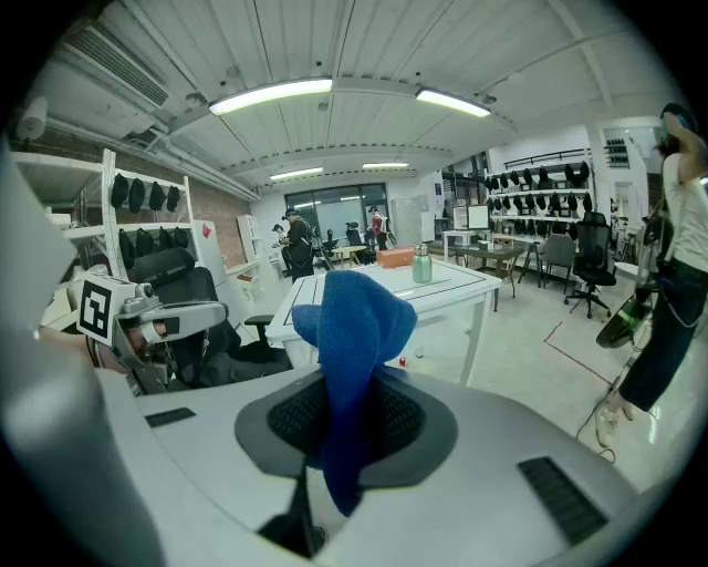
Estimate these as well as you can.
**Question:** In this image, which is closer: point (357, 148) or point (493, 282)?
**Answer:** Should be point (493, 282).

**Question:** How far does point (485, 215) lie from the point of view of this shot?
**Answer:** That's 2.39 m.

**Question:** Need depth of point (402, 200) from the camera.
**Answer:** Approximately 4.86 m.

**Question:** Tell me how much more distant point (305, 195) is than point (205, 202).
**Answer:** 2.12 m more distance.

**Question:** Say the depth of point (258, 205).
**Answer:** Its depth is about 4.45 m.

